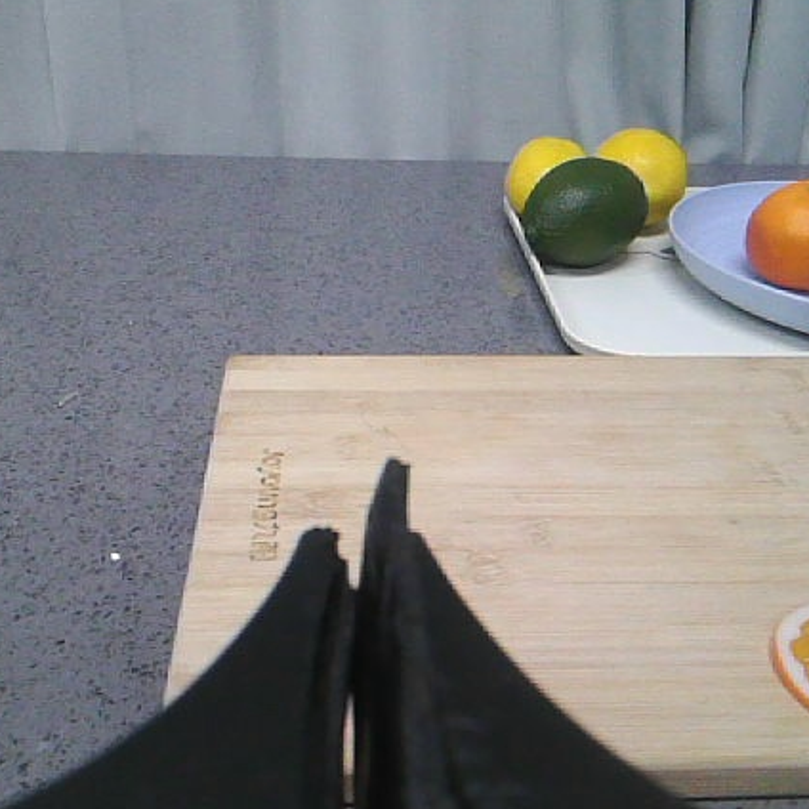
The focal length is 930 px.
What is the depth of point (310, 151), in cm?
80.1
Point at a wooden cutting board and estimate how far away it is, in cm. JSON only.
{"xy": [630, 514], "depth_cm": 36.2}
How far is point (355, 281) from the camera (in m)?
0.583
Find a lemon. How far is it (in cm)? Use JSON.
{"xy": [546, 151], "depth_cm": 64.8}
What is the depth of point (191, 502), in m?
0.387
